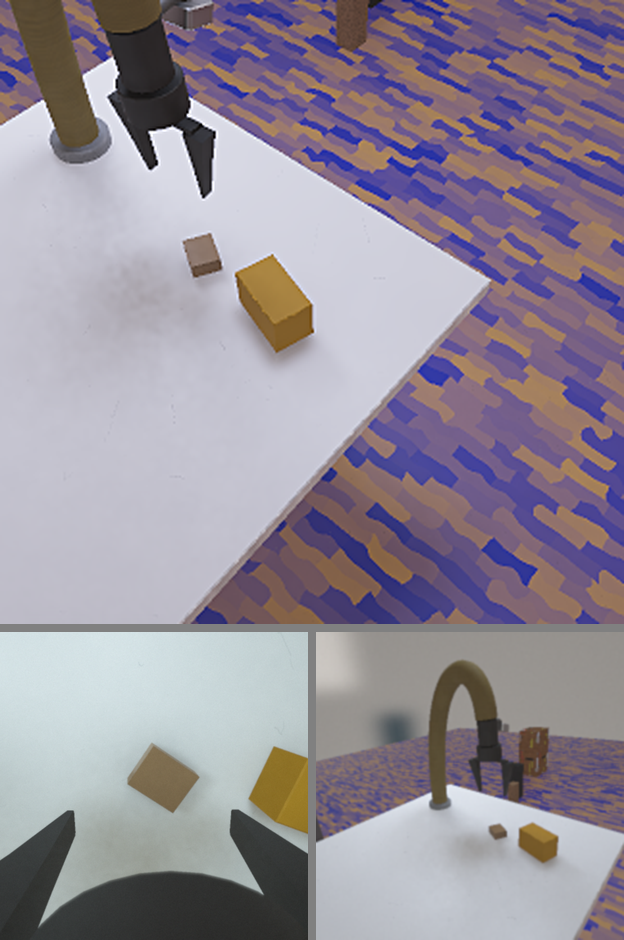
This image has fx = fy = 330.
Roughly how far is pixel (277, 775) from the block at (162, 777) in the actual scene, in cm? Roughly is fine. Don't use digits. ten centimetres
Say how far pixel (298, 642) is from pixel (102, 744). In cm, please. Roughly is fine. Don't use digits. nineteen centimetres
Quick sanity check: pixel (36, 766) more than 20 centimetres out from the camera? yep
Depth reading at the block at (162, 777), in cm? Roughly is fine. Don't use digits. twenty-nine centimetres
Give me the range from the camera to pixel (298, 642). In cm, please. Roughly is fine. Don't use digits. twenty-nine centimetres
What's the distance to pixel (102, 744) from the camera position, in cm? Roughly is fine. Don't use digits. thirty centimetres
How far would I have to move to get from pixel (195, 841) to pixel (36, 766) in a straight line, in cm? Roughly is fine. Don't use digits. seventeen centimetres
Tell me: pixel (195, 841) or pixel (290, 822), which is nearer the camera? pixel (290, 822)
